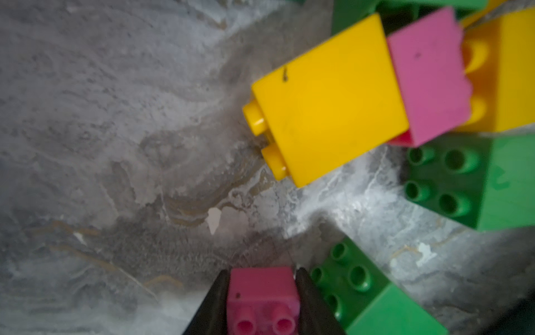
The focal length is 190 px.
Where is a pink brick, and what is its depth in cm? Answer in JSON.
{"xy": [435, 86], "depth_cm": 5.6}
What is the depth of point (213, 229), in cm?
9.2
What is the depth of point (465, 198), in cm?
7.0
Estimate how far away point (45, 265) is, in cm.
8.9
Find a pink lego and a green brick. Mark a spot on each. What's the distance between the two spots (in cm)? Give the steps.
Pink lego: at (262, 299), depth ≈ 7.5 cm
Green brick: at (372, 307), depth ≈ 7.3 cm
Offset in the image plane ≈ 4.3 cm
Depth offset = 7.5 - 7.3 = 0.2 cm
Straight-line distance = √(offset in the image plane² + depth offset²) = √(4.3² + 0.2²) = 4.3 cm
